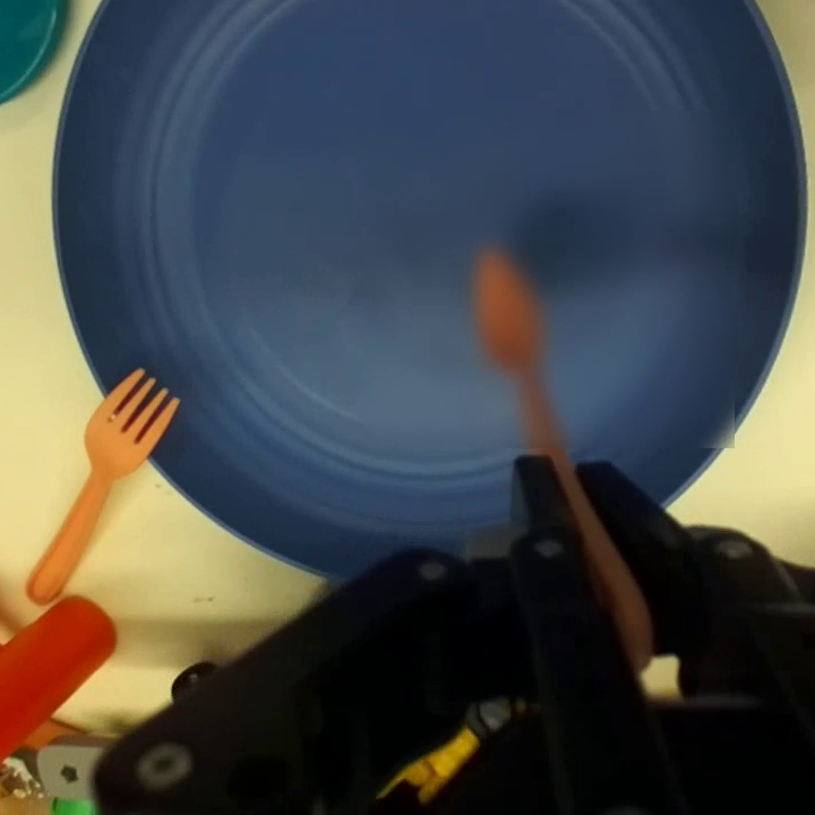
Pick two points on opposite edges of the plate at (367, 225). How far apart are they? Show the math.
True size ≈ 24.8 cm
Edges: (63, 289), (796, 289)
Size in the image = 796 - 63 = 733 px
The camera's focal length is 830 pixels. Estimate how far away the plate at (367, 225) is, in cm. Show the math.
Distance from the camera = focal length × true size / size in the image = 830 × 24.8 / 733 = 28.1 cm
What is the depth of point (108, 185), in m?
0.300
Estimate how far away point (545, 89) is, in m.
0.275
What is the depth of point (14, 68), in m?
0.313
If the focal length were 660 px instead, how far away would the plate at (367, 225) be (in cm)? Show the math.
Distance from the camera = focal length × true size / size in the image = 660 × 24.8 / 733 = 22.3 cm
